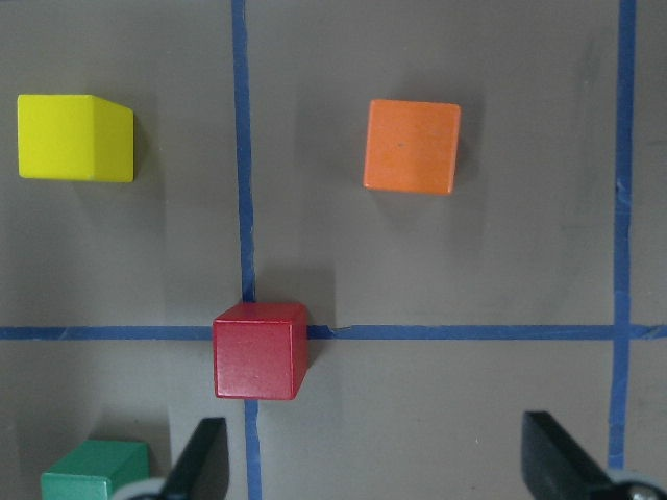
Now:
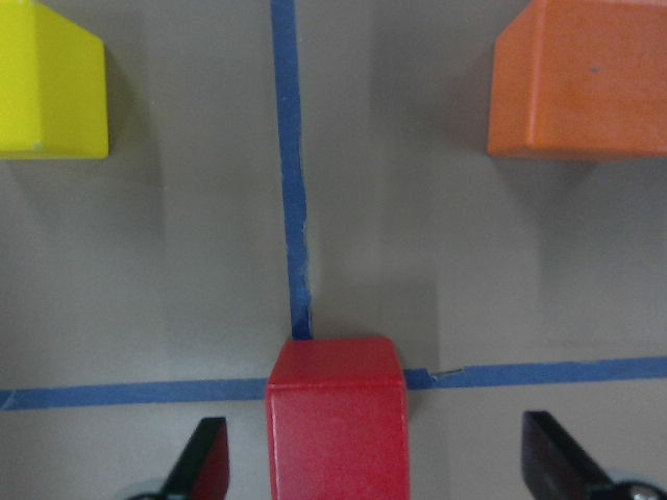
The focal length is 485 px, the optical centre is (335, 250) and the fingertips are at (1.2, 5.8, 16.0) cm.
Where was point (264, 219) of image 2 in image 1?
[226, 224]
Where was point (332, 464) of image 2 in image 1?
[250, 371]
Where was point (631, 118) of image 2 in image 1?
[421, 172]
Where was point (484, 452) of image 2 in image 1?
[365, 383]
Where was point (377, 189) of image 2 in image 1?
[298, 207]
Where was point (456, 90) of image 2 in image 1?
[348, 147]
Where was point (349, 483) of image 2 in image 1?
[259, 384]
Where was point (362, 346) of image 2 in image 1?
[284, 306]
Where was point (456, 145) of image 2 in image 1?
[347, 181]
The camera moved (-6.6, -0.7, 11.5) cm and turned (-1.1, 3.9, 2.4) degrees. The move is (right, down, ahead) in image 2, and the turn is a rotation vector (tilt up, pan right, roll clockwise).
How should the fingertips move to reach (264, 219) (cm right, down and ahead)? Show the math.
Match in image 1: (226, 224)
Lens distortion: small
Corrected for the turn = (226, 224) rotated by (1.1, -3.9, -2.4) degrees = (189, 219)
Disparity in x = 189 - 264 = -75 px
Pixels from centre = 189 - 335 = -146 px
Depth = (focal length * move right - pixels from centre * move ahead) / disparity = (485 * (-6.6) - (-146) * 11.5) / (-75) = (-3201 - (-1679)) / (-75) = -1522 / (-75) = 20.3 cm
Right of the camera = (x - centre x) * depth / focal length = (264 - 335) * 20.3 / 485 = -3.0 cm
Down from the camera = (y - centre y) * depth / focal length = (219 - 250) * 20.3 / 485 = -1.3 cm
Offset = (right, down, depth) - fingertips = (-3.0, -1.3, 20.3) - (1.2, 5.8, 16.0) = (-4.2, -7.1, 4.3) cm
Between the fingers? no
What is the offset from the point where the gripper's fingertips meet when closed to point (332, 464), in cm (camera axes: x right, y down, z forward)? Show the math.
Match in image 1: (250, 371)
Lens distortion: small
Corrected for the turn = (250, 371) rotated by (1.1, -3.9, -2.4) degrees = (221, 367)
Disparity in x = 221 - 332 = -111 px
Pixels from centre = 221 - 335 = -114 px
Depth = (focal length * move right - pixels from centre * move ahead) / disparity = (485 * (-6.6) - (-114) * 11.5) / (-111) = (-3201 - (-1311)) / (-111) = -1890 / (-111) = 17.0 cm
Right of the camera = (x - centre x) * depth / focal length = (332 - 335) * 17.0 / 485 = -0.1 cm
Down from the camera = (y - centre y) * depth / focal length = (464 - 250) * 17.0 / 485 = 7.5 cm
Offset = (right, down, depth) - fingertips = (-0.1, 7.5, 17.0) - (1.2, 5.8, 16.0) = (-1.3, 1.7, 1.0) cm
Between the fingers? no
